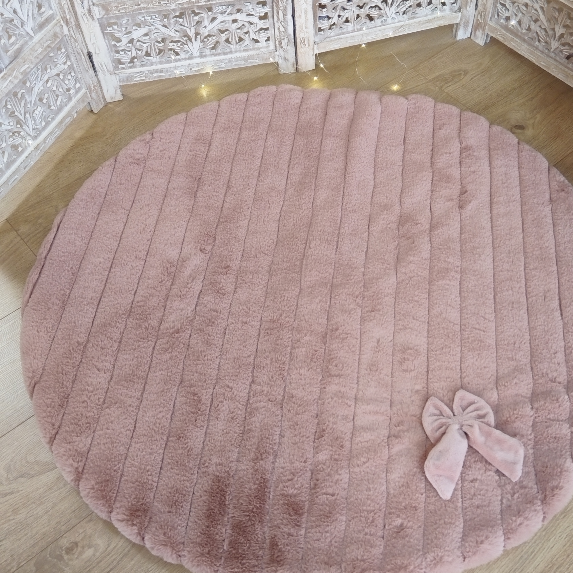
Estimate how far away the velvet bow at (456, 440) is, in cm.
97.0
